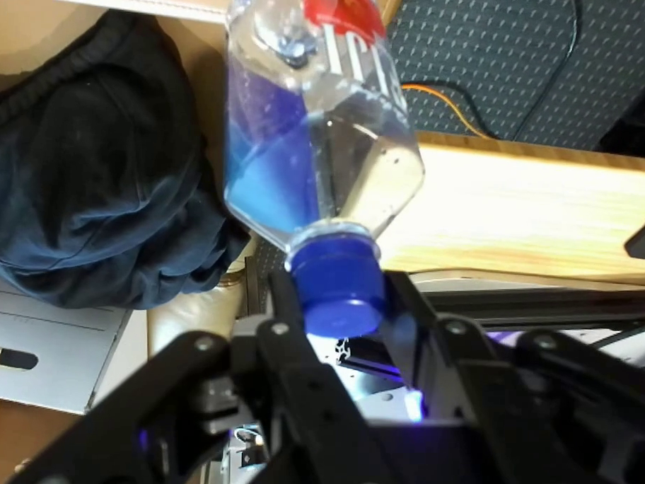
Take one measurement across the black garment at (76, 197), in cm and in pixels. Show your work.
True span ~ 33.0 cm
Edge pixels: (29, 75), (118, 307)
Span in the image = sqrt((118 - 29)**2 + (307 - 75)**2) = 248 px
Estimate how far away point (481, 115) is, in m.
1.231
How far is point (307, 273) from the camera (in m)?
0.164
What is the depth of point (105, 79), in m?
0.543
